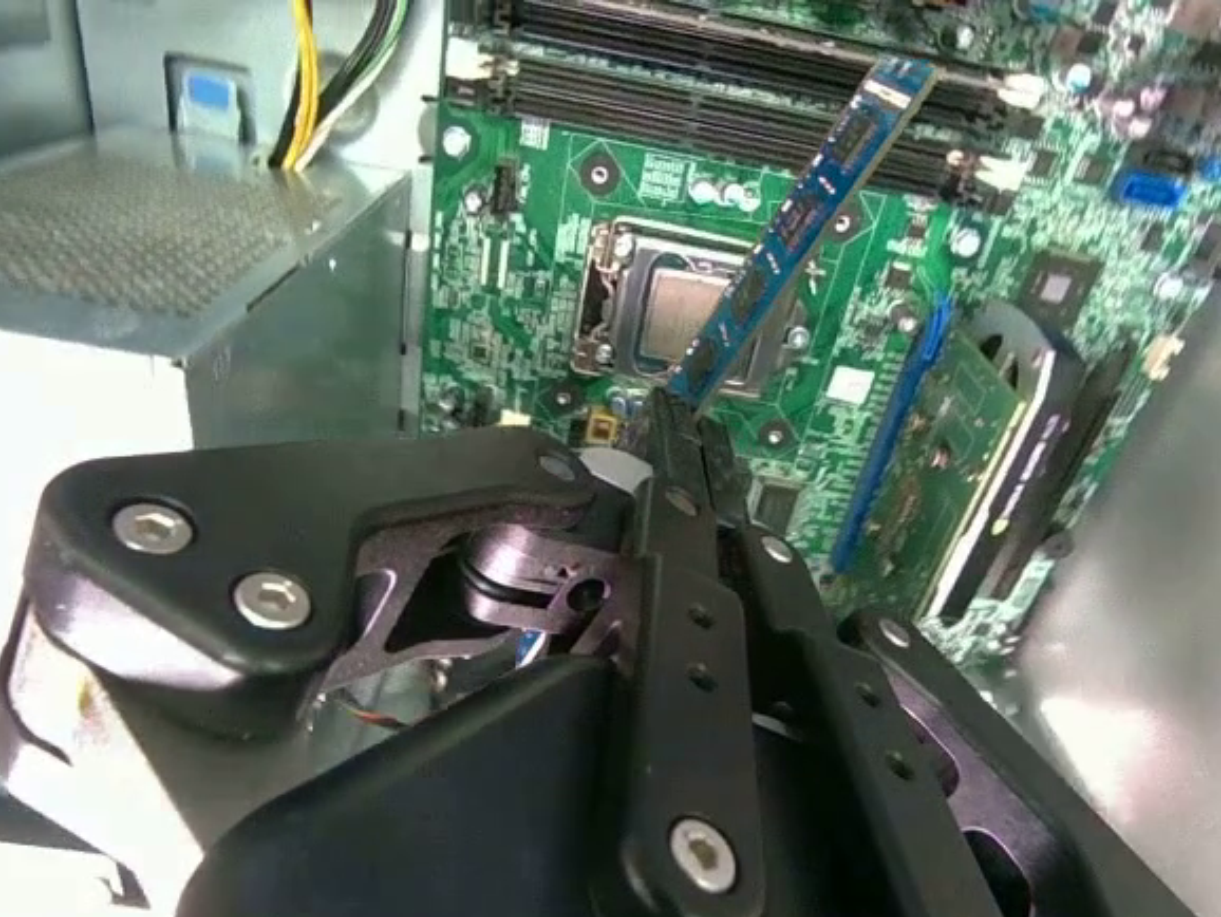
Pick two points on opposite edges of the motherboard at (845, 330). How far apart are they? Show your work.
Physical span ≈ 24.7 cm
Edges: (427, 330), (1184, 330)
Apparent span = 1184 − 427 = 757 px
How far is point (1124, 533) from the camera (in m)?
0.289
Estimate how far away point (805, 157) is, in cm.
24.5
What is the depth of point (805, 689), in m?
0.098
